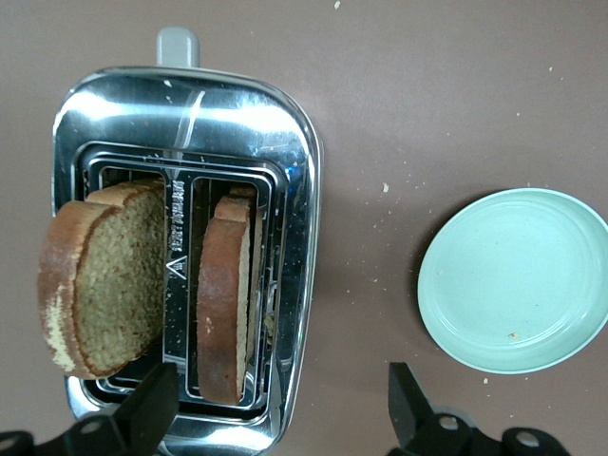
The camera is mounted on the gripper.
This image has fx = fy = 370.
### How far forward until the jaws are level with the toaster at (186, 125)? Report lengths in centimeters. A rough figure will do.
4 cm

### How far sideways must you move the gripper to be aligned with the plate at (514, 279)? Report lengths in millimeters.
229 mm right

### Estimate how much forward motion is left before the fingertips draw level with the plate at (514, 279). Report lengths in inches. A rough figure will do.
9 in

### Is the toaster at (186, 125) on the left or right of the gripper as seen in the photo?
left

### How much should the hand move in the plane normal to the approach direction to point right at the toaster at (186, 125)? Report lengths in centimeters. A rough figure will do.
5 cm left, 12 cm up

